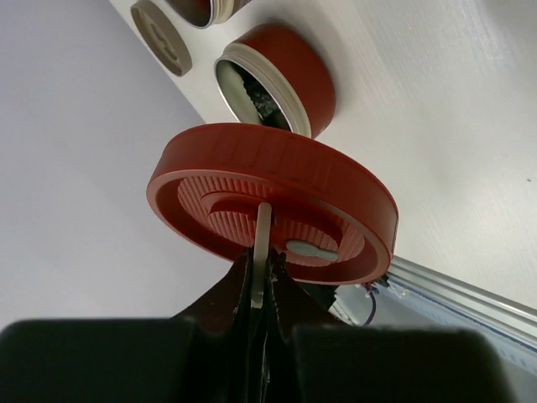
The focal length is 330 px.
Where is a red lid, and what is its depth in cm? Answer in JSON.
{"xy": [222, 168], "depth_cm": 11.3}
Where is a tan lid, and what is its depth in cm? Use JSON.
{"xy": [157, 31], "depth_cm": 49.5}
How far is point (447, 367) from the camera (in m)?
0.031
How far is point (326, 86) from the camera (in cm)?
27.3
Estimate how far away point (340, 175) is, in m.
0.114
